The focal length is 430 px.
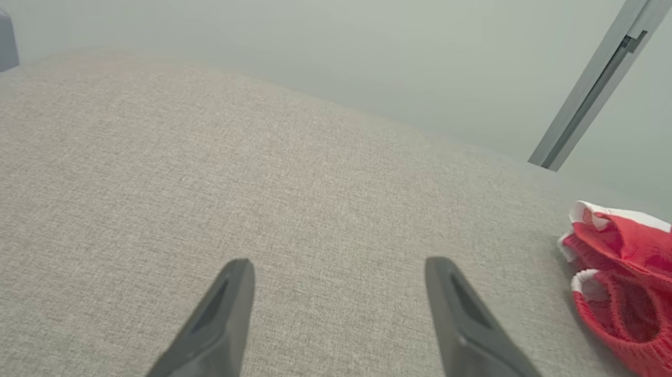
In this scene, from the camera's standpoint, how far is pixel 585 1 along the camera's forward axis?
2.156 feet

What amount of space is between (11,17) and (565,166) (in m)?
1.010

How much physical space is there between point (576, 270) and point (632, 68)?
1.846 feet

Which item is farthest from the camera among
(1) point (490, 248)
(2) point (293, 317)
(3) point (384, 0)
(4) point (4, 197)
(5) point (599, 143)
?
(5) point (599, 143)

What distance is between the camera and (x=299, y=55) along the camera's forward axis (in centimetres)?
74.1

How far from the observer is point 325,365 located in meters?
0.197

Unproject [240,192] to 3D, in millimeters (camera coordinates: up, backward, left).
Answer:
(-3, -288, 63)

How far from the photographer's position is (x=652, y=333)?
0.745ft

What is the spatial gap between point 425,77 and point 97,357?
0.659m

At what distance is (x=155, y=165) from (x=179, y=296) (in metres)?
0.115

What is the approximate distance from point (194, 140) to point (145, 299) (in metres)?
0.153

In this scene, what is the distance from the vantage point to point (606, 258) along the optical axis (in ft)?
0.848

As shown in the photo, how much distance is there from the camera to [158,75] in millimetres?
424

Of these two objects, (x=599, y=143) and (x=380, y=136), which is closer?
(x=380, y=136)

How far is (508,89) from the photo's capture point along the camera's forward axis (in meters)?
0.731

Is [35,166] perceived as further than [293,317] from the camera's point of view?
Yes

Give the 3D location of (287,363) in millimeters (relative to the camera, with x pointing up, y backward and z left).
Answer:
(-81, -194, 22)

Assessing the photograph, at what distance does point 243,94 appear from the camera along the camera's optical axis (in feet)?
1.424

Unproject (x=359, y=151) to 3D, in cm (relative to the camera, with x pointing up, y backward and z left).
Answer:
(3.2, -38.1, -2.0)

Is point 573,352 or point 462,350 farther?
point 573,352

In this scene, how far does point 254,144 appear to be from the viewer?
1.131ft

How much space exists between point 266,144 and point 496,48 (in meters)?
0.502

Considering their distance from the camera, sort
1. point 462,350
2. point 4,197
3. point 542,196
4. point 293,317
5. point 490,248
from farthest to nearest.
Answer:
point 542,196 > point 490,248 > point 4,197 > point 293,317 > point 462,350
